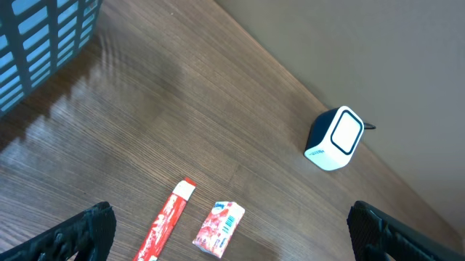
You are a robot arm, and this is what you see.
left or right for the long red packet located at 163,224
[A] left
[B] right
A
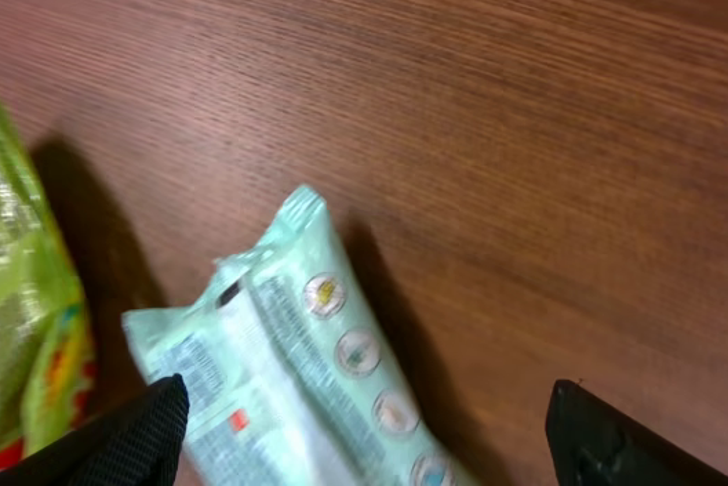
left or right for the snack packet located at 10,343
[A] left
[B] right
A
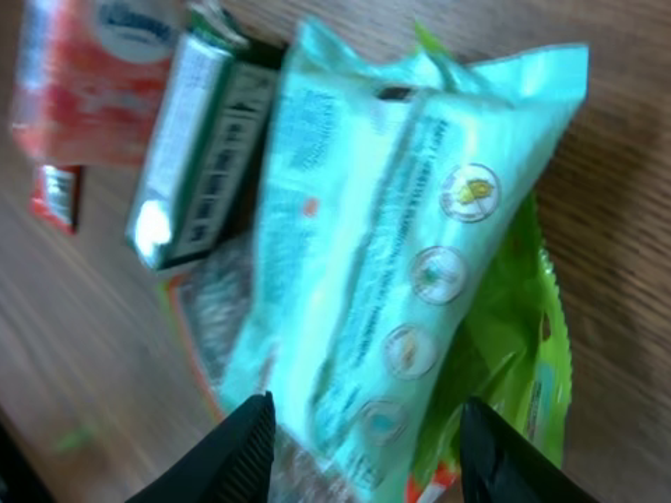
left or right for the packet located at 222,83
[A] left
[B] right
A
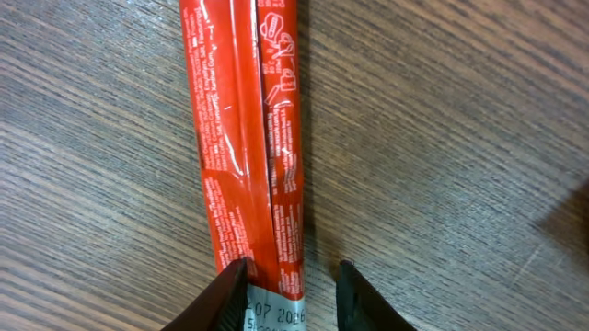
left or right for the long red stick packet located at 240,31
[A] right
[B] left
B
